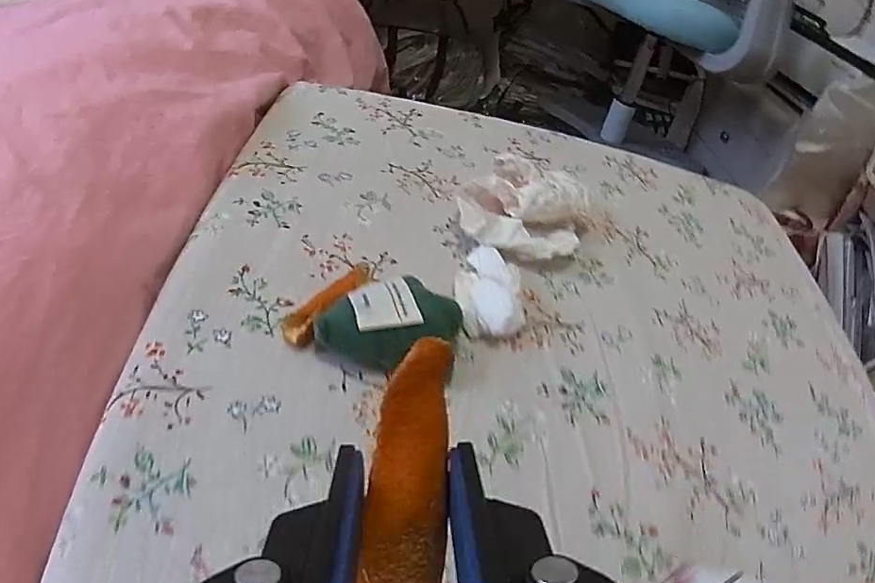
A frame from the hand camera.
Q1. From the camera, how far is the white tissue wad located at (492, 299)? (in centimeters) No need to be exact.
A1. 30cm

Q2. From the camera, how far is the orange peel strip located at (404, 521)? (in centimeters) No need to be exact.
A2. 10cm

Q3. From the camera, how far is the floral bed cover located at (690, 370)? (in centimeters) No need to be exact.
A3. 32cm

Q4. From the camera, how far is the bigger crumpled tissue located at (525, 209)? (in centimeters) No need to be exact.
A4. 36cm

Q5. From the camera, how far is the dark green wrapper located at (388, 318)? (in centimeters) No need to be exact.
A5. 27cm

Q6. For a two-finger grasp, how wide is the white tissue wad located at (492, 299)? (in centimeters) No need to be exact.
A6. 4cm

